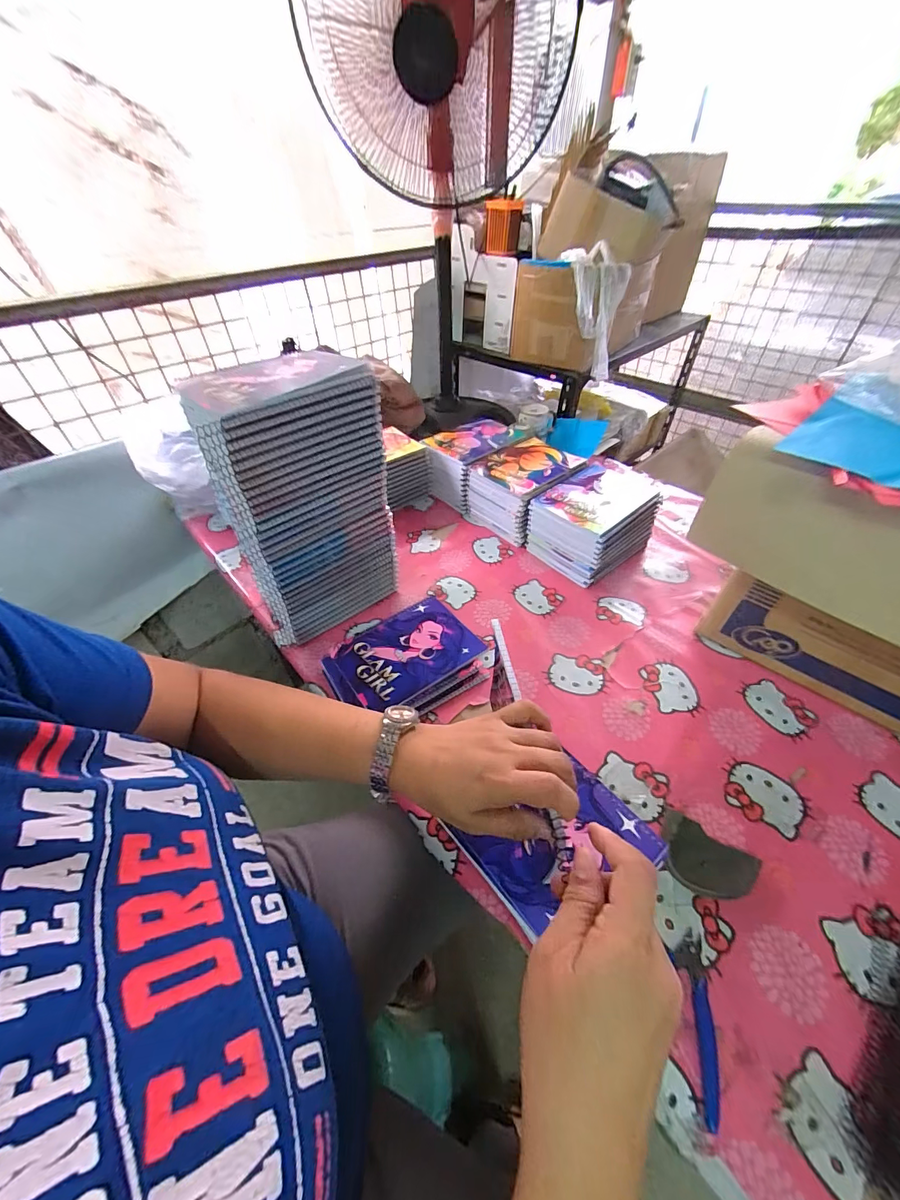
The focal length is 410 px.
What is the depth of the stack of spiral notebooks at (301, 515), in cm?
61.1
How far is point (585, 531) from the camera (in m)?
0.732
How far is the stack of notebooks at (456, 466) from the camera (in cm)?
96.1
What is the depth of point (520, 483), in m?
0.816
